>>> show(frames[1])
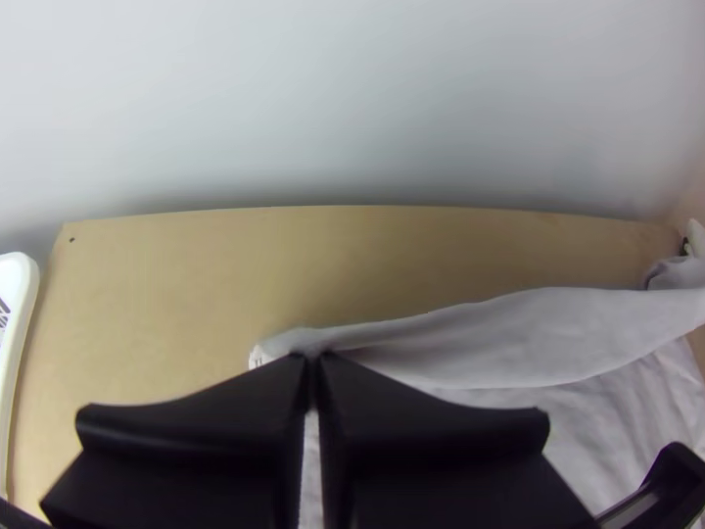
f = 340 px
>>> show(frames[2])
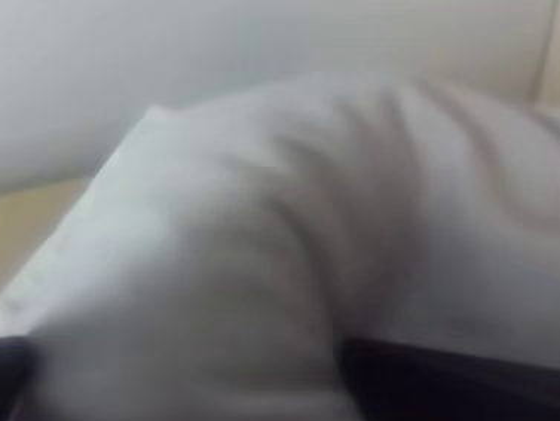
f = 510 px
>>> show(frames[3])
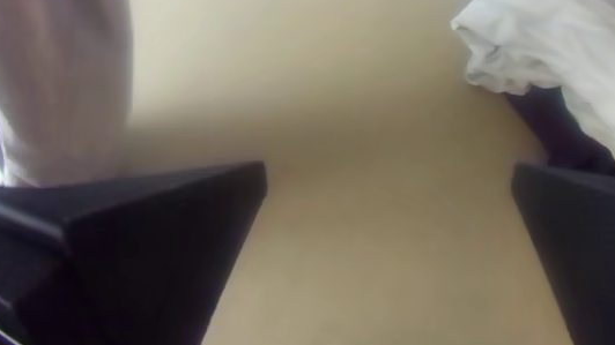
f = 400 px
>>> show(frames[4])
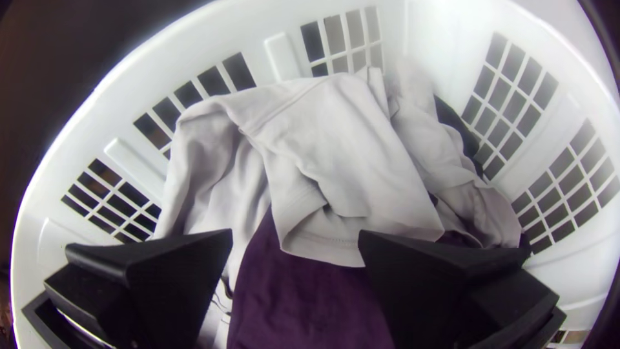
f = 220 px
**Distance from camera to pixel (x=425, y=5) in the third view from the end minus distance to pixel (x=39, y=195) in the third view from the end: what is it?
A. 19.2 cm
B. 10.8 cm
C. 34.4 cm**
B. 10.8 cm

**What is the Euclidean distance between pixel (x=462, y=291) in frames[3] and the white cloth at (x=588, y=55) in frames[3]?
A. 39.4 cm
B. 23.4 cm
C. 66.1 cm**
B. 23.4 cm

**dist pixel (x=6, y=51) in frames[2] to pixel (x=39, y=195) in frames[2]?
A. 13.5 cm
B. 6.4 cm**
A. 13.5 cm

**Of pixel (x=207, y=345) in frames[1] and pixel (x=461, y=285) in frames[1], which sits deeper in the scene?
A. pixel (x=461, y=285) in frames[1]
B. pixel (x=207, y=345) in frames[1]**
A. pixel (x=461, y=285) in frames[1]

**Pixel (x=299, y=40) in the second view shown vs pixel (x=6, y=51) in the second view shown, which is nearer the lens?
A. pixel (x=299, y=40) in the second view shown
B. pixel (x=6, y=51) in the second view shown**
B. pixel (x=6, y=51) in the second view shown

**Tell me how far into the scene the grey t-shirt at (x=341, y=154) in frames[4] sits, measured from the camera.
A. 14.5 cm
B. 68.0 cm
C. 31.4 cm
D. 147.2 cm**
A. 14.5 cm

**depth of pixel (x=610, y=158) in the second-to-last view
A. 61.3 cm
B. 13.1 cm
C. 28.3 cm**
C. 28.3 cm

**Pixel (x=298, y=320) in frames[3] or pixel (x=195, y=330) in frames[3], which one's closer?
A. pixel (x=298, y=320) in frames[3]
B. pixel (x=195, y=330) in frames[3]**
B. pixel (x=195, y=330) in frames[3]

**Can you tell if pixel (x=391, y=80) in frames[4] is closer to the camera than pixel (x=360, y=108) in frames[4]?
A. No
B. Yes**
A. No

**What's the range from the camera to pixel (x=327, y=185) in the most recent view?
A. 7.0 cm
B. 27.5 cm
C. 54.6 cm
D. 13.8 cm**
D. 13.8 cm

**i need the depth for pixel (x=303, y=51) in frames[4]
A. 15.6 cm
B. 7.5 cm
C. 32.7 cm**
A. 15.6 cm

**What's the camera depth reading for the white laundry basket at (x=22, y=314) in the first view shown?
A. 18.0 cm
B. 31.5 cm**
A. 18.0 cm

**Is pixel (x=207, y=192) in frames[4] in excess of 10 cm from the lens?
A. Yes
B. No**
A. Yes

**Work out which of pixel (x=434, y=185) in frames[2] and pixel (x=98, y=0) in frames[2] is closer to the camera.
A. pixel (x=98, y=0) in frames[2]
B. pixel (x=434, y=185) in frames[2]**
B. pixel (x=434, y=185) in frames[2]

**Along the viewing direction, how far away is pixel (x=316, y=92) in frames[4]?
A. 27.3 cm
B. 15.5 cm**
B. 15.5 cm

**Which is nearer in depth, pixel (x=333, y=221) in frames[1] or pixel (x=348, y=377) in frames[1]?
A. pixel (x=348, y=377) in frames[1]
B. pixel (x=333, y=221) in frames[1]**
A. pixel (x=348, y=377) in frames[1]

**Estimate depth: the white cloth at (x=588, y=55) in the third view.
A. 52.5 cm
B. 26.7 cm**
B. 26.7 cm

